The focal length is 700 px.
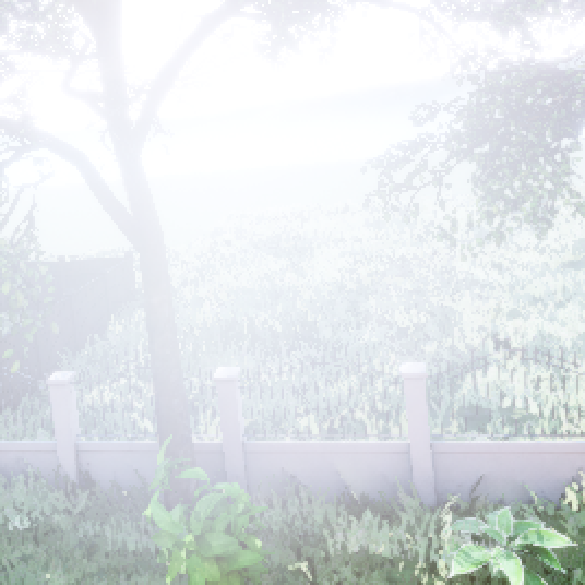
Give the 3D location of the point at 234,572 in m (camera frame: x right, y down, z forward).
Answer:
(-0.86, 3.71, 10.53)

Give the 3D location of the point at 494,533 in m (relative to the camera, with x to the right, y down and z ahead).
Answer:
(2.88, 3.36, 11.42)

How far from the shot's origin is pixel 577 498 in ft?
41.6

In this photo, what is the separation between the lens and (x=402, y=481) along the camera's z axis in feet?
43.5

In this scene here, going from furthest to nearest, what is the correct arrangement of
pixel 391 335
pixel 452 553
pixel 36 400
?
pixel 391 335
pixel 36 400
pixel 452 553

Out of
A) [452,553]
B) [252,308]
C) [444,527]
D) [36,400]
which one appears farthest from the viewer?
[252,308]

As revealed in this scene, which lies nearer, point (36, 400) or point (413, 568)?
point (413, 568)

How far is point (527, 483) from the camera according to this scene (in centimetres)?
1295

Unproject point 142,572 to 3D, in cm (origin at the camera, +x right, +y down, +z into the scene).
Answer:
(-244, 430, 1204)

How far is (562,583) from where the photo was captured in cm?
1145

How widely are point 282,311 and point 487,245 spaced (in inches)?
467

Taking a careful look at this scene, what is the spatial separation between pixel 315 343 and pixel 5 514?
29.6 feet

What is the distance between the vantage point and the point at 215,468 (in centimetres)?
1372

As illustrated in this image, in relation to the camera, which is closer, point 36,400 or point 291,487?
point 291,487

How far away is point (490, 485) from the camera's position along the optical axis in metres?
13.1

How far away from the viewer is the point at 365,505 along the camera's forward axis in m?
13.3

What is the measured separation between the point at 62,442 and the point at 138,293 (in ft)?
47.9

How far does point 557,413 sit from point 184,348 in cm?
976

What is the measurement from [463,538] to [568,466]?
94.2 inches

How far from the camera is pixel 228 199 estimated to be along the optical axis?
2280 inches

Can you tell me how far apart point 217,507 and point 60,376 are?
456cm

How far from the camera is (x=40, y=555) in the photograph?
12.7m
